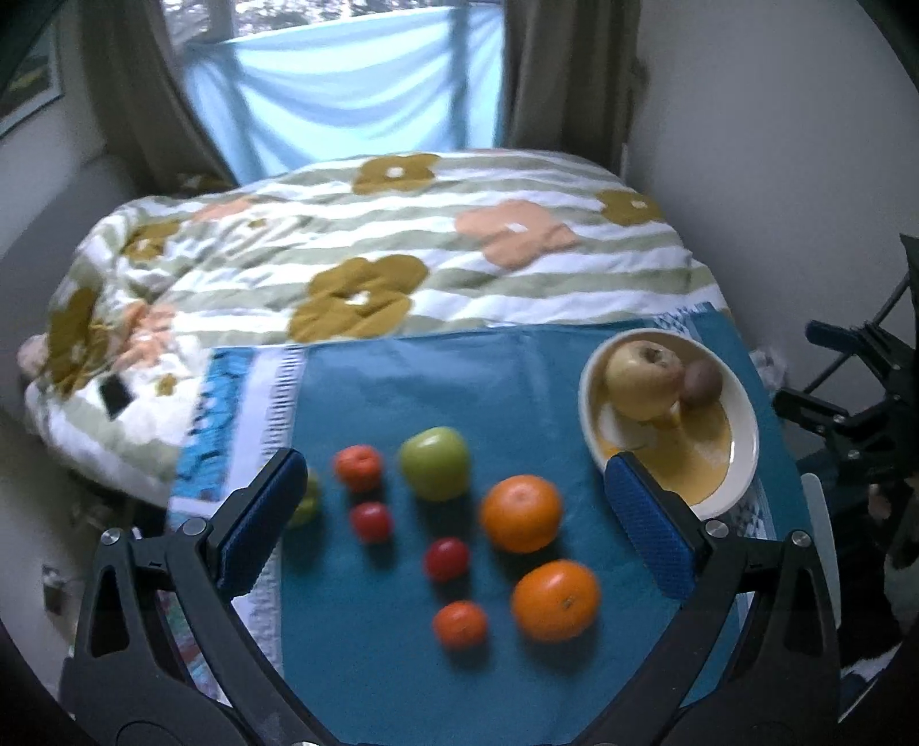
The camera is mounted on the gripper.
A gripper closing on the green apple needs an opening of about 50 millimeters.
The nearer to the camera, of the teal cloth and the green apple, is the green apple.
